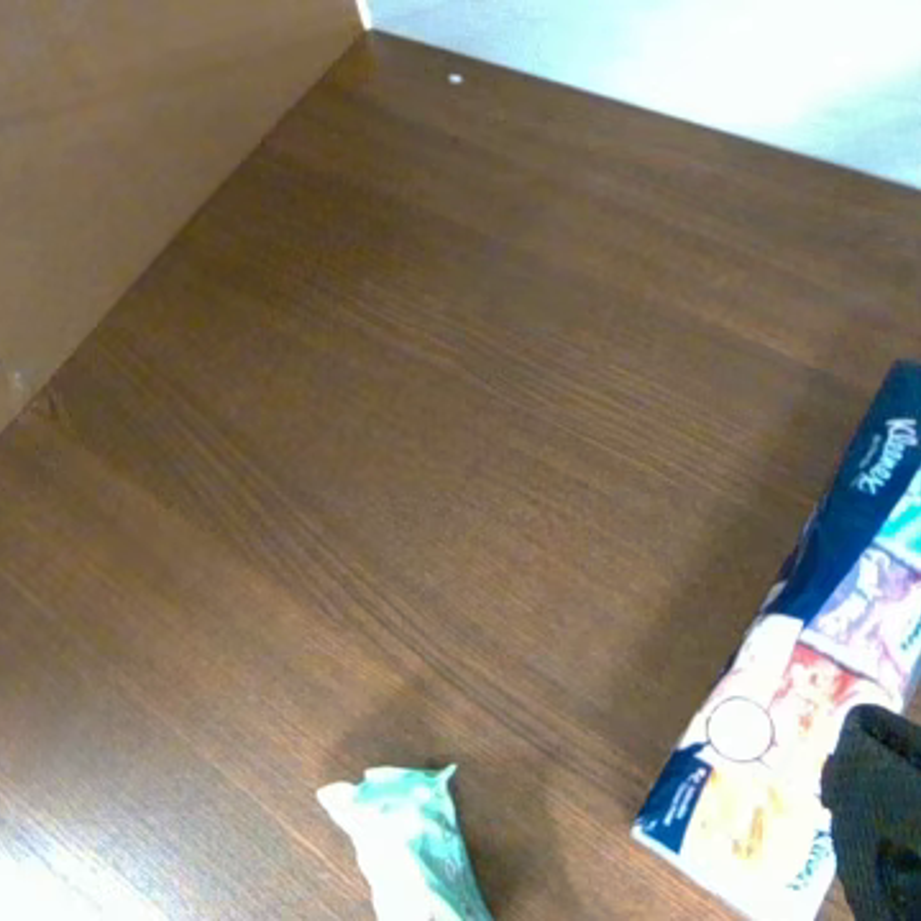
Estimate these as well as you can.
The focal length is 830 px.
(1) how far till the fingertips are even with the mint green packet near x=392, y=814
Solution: 19.7 cm
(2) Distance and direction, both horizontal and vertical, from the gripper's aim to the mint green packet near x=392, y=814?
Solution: left by 1.5 cm, down by 23.7 cm
